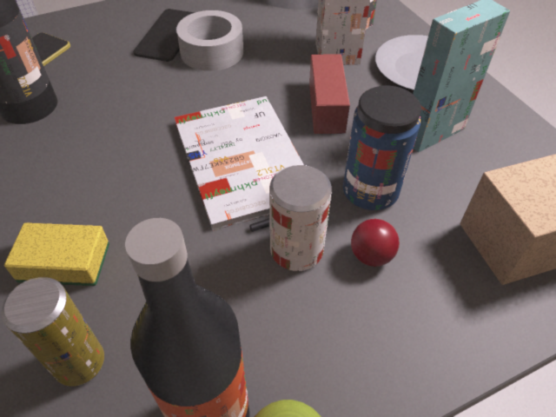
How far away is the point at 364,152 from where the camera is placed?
1.926ft

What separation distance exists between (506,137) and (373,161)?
0.289m

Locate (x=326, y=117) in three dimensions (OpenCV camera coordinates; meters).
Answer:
(0.070, -0.132, 0.730)

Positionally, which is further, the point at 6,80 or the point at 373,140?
the point at 6,80

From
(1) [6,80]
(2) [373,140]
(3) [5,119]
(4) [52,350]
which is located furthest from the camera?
(3) [5,119]

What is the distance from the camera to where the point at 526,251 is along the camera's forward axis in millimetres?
538

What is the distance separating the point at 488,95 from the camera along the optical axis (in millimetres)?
815

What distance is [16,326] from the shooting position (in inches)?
16.29

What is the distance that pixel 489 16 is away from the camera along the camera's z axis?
60.3 cm

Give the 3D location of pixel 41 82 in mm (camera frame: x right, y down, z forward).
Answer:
(-353, -188, 746)

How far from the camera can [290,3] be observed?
0.973 meters

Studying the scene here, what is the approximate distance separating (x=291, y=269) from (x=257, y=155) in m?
0.190

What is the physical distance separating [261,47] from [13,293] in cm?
62.4

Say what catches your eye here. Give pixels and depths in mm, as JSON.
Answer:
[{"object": "phone", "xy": [162, 37], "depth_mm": 903}]

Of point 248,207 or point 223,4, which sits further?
point 223,4

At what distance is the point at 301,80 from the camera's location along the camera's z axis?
2.753ft

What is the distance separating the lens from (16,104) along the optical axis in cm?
74.0

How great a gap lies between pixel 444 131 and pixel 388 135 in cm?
21.3
